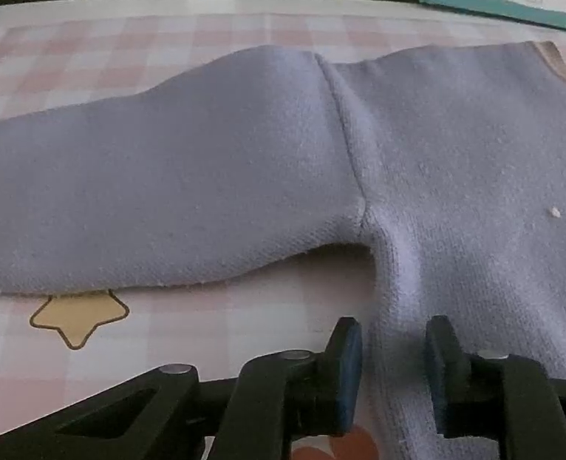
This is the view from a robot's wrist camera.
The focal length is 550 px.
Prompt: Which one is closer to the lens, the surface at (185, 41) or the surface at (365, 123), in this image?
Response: The surface at (365, 123) sits closer.

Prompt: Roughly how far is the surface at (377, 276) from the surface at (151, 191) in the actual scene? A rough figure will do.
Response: Estimated: 10 centimeters.

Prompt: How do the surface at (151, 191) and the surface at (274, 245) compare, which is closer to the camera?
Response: The surface at (274, 245), by the look of it.

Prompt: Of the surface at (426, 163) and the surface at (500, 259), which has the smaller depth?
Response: The surface at (500, 259) is closer.

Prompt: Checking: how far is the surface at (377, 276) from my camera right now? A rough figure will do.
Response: It's 18 centimeters away.

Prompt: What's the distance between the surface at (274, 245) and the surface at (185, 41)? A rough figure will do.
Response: About 21 centimeters apart.

